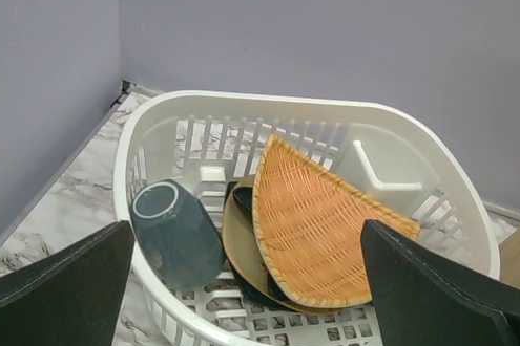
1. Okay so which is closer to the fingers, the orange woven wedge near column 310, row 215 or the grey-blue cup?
the grey-blue cup
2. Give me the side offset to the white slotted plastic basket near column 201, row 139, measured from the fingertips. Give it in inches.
left 3.0 in
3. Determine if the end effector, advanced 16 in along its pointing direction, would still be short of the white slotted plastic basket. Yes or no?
no
